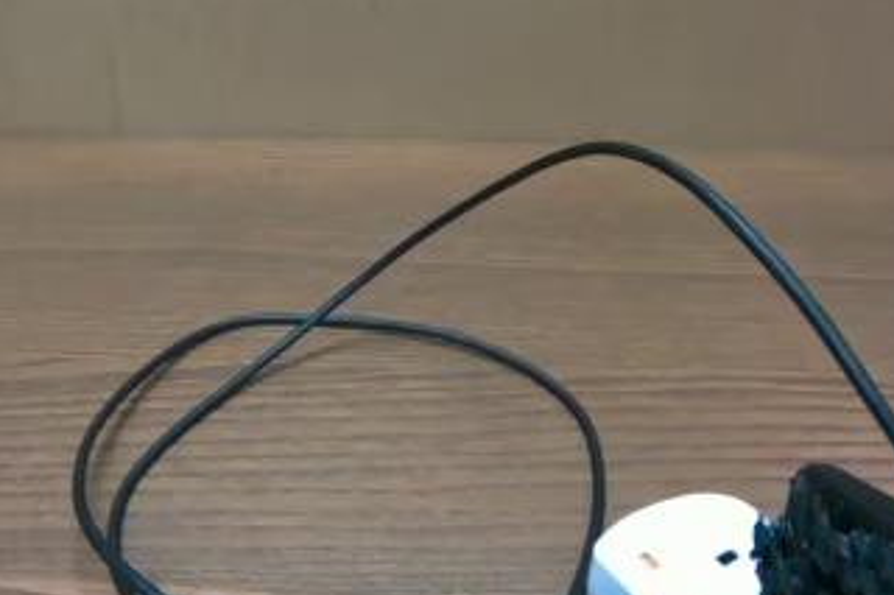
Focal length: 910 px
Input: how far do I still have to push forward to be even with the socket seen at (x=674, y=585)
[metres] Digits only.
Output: 0.127
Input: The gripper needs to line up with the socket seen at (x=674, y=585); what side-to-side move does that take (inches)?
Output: right by 3.9
